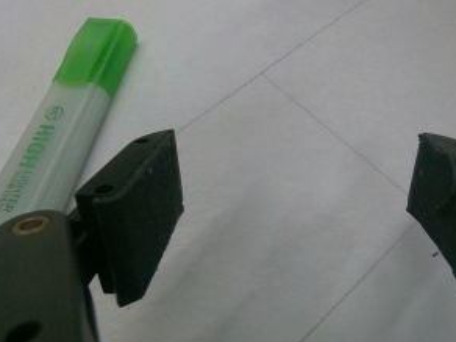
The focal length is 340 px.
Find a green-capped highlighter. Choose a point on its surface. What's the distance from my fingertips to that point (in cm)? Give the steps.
Where the fingertips would meet: at (288, 171), depth ≈ 10.8 cm
Green-capped highlighter: at (38, 178), depth ≈ 12.2 cm
Ahead = object depth − fingertip depth = 12.2 − 10.8 = 1.4 cm
Right of the fingertips ≈ -9.0 cm
Down from the fingertips ≈ 0.2 cm
Total distance = √(ahead² + right² + down²) = √(1.4² + (-9.0)² + 0.2²) = 9.1 cm
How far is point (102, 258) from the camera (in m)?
0.077
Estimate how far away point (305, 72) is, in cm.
15.5
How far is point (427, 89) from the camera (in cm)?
14.8
